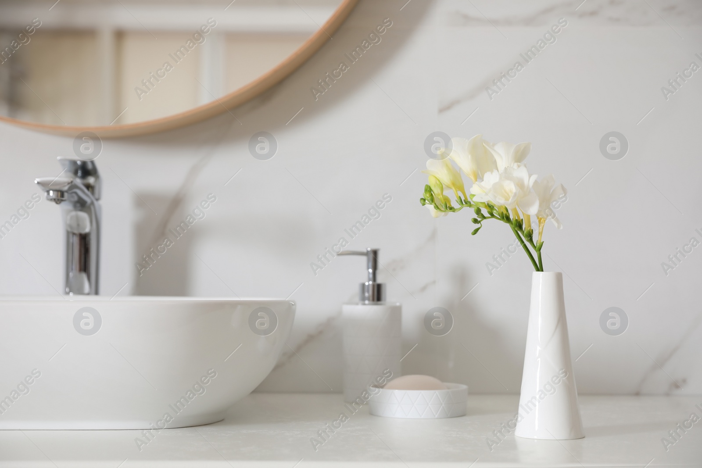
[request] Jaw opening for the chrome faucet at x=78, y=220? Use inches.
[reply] roughly 1.9 in
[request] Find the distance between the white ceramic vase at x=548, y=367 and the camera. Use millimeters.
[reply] roughly 877 mm
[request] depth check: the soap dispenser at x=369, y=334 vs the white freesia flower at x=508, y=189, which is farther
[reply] the soap dispenser
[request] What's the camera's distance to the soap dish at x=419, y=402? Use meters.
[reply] roughly 0.962 m
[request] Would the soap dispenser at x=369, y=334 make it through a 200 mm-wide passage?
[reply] yes
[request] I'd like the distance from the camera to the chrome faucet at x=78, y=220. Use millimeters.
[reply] roughly 1130 mm
